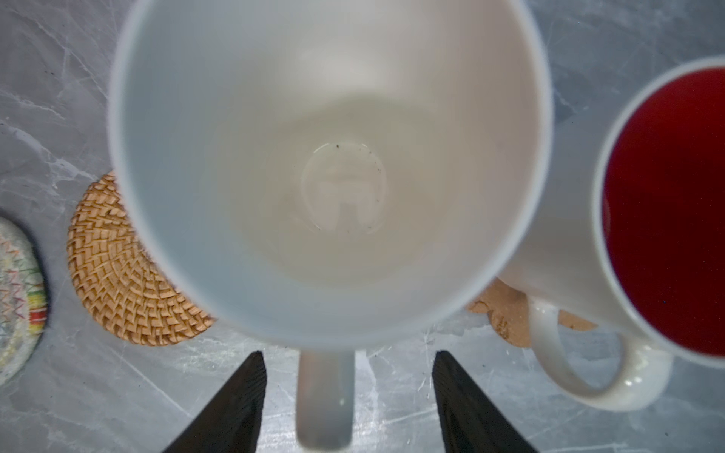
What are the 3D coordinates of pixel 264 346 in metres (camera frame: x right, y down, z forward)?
(-0.056, 0.074, 0.158)

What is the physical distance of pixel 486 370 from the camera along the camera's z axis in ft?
0.522

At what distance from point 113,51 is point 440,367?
0.246 metres

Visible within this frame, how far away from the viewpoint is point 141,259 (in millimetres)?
153

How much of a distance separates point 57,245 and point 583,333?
33.4 centimetres

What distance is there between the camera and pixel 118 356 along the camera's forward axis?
0.514ft

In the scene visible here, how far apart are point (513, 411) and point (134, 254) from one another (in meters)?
0.250

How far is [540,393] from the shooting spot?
0.159 meters

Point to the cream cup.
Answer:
(329,176)

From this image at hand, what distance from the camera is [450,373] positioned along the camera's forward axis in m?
0.080

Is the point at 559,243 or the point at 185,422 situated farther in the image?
the point at 185,422

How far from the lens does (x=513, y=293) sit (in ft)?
0.504

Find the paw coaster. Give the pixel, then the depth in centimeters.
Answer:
(506, 317), 15.4 centimeters

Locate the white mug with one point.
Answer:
[667,211]

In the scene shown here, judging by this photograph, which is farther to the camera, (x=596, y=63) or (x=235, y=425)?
(x=596, y=63)

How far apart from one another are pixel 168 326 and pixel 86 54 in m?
0.169

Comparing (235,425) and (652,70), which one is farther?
(652,70)

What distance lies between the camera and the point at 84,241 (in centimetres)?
15.4

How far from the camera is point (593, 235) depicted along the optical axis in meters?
0.072

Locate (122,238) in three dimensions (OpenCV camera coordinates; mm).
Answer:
(-140, 11, 153)
